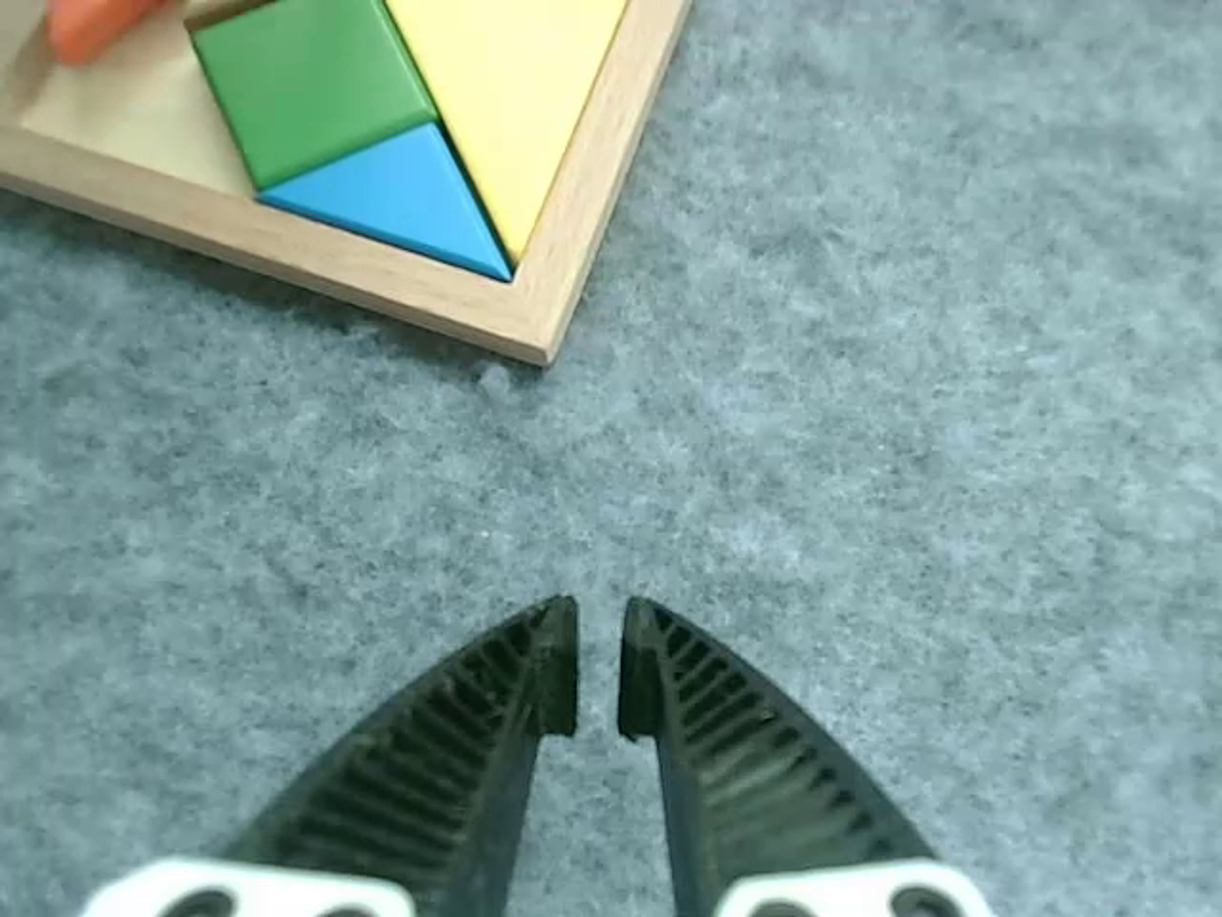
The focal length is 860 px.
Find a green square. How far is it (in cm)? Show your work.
Pixel: (316, 81)
Edges: (225, 112), (402, 40)
Size in pixels = sqrt((402 - 225)^2 + (112 - 40)^2) = 191 px
Physical size ≈ 3.4 cm
Depth = focal length * physical size / size in pixels = 860 * 3.4 / 191 = 15.3 cm
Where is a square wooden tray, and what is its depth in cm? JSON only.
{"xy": [121, 142], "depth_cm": 15.9}
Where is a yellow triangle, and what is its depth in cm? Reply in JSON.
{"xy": [506, 65], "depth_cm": 15.8}
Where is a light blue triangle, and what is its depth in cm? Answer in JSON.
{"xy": [401, 191], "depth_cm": 15.0}
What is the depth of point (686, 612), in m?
0.144
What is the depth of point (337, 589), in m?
0.143
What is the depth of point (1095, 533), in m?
0.149
